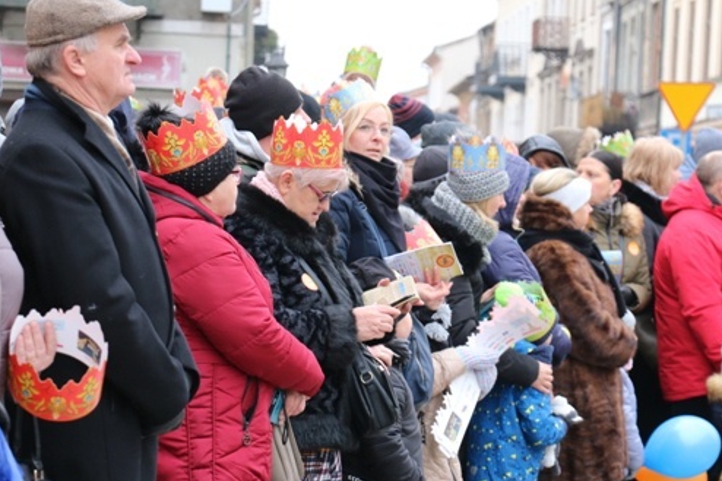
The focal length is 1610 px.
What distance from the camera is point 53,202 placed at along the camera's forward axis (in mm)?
4177

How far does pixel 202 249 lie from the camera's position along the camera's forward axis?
483 cm

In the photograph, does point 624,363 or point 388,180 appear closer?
point 388,180

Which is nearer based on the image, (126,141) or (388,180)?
(126,141)

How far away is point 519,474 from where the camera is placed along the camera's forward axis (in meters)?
7.13

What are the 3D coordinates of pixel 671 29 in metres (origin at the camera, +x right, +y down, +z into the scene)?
(8.92, -6.04, 46.62)

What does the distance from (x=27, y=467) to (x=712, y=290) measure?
200 inches

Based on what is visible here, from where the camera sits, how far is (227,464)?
483cm

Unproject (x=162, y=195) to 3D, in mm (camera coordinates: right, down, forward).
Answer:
(-612, -140, 4979)

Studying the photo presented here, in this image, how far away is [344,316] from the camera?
17.3 feet

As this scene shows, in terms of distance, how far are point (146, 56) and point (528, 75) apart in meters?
48.6

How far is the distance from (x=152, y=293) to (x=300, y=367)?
0.79 meters

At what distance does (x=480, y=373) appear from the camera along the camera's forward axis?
6.75 metres

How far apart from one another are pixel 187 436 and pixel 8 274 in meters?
1.08

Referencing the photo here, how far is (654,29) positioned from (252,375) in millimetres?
45401

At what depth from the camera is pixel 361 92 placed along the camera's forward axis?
22.4ft

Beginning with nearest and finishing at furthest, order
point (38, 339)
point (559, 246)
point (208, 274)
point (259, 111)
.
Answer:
1. point (38, 339)
2. point (208, 274)
3. point (259, 111)
4. point (559, 246)

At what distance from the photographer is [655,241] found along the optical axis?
29.9 ft

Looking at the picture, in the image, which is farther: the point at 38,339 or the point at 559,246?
the point at 559,246

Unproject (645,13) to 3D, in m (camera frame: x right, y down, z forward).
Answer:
(8.70, -6.93, 49.65)

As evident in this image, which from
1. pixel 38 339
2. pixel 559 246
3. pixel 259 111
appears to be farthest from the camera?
pixel 559 246

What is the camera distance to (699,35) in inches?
1694

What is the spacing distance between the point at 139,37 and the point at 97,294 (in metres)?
18.2
